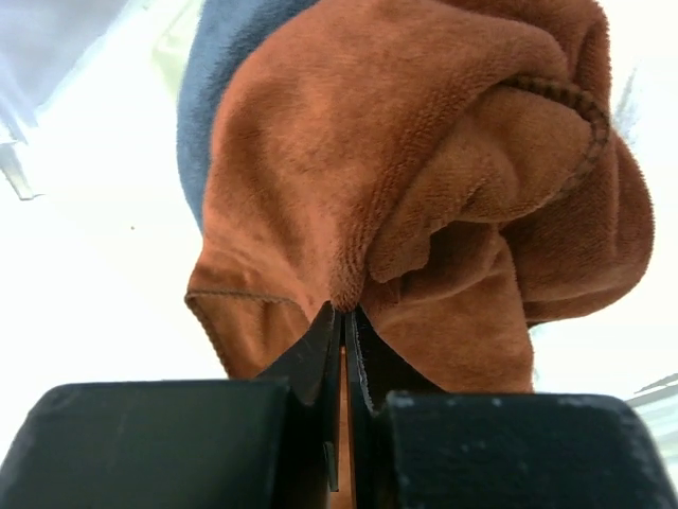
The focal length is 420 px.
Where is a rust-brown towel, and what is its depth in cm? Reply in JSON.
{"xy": [420, 163], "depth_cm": 11.8}
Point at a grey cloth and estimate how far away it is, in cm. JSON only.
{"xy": [234, 27], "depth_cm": 15.5}
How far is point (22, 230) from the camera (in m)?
0.373
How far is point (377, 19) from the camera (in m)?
0.122
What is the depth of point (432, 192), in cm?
12.0
